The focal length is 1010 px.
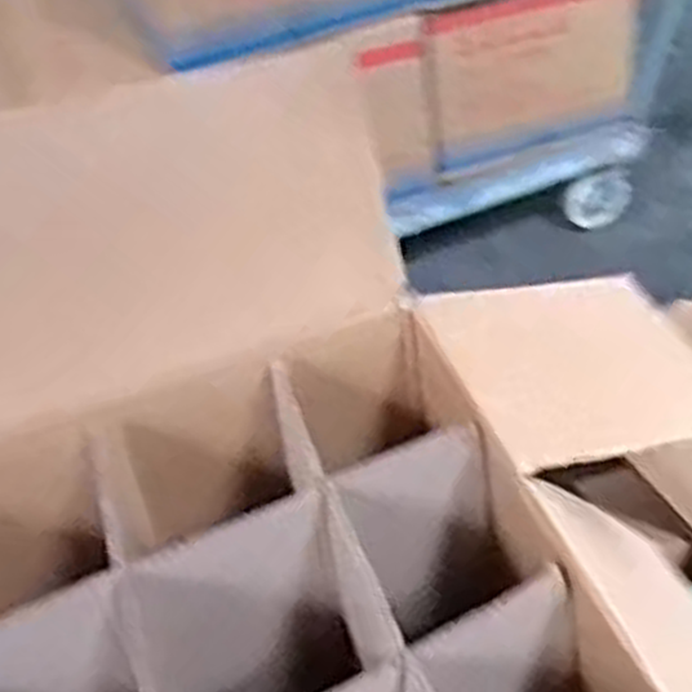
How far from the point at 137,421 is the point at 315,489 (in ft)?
0.597

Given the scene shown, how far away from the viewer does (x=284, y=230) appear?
819 millimetres

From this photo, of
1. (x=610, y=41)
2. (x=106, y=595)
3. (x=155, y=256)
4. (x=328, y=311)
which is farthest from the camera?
(x=610, y=41)

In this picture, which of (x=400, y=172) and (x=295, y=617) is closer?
(x=295, y=617)

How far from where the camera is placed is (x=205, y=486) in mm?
890

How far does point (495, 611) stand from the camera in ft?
2.066

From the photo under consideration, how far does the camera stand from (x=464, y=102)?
1826 millimetres

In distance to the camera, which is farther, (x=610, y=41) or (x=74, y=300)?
(x=610, y=41)

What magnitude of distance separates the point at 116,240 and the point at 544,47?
4.214 feet

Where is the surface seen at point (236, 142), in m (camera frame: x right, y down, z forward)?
(-0.079, -0.153, 0.765)

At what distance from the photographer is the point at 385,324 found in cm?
87.4

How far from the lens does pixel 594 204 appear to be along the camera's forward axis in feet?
6.737

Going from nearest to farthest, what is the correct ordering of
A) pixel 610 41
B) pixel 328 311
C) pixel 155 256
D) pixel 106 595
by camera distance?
pixel 106 595
pixel 155 256
pixel 328 311
pixel 610 41

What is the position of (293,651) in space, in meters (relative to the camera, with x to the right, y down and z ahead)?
(-0.035, 0.226, 0.788)

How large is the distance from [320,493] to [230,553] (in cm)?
7.1

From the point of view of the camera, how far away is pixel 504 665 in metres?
0.650

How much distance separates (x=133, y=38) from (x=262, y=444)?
1.031 m

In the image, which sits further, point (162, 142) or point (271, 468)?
point (271, 468)

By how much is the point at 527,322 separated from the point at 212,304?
0.259m

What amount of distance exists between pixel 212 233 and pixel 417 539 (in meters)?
0.279

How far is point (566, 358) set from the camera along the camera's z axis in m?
0.833

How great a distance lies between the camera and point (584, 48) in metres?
1.842

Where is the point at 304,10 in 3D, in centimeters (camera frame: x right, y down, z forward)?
(-6.5, -53.6, 160.7)
